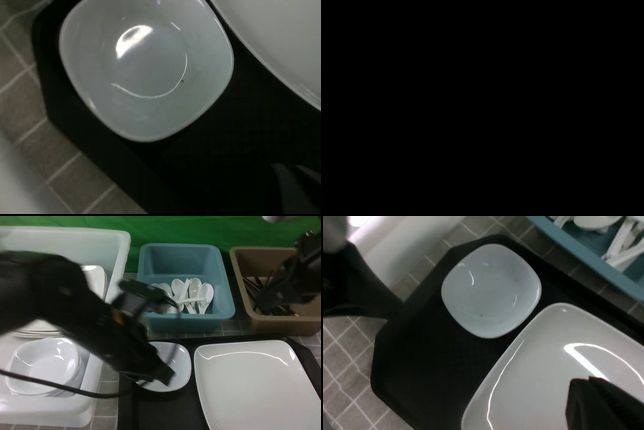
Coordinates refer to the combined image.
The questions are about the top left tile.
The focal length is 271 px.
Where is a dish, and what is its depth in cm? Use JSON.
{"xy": [144, 69], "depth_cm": 24.0}
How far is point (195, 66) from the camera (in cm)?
24.5
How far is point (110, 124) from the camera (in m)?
0.208
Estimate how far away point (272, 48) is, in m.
0.270
